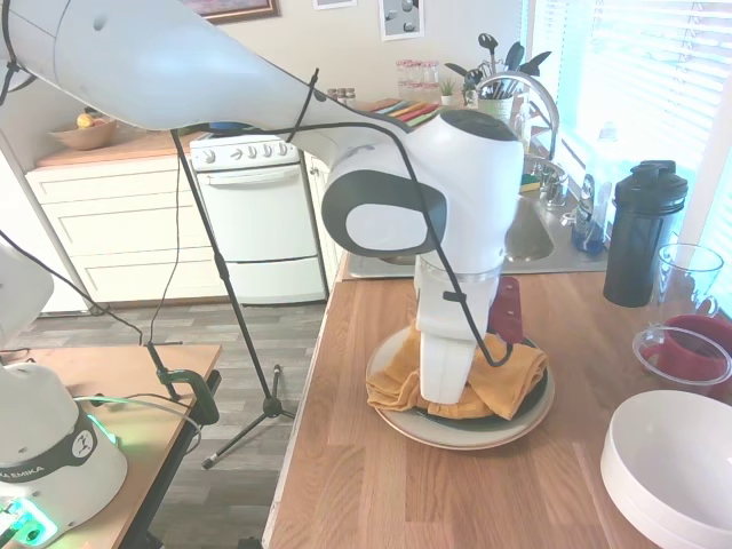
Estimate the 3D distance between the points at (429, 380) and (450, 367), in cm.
2.5
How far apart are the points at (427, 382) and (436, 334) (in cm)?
5.3
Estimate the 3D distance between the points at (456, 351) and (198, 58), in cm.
32.4
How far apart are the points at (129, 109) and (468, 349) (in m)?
0.342
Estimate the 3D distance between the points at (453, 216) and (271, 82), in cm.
21.6
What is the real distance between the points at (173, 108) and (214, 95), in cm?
4.1
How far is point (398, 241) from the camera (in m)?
0.379
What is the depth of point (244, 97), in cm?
41.5
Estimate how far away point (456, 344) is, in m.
0.405
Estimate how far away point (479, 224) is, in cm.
37.8
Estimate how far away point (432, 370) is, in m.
0.412
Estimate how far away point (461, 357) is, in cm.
40.2
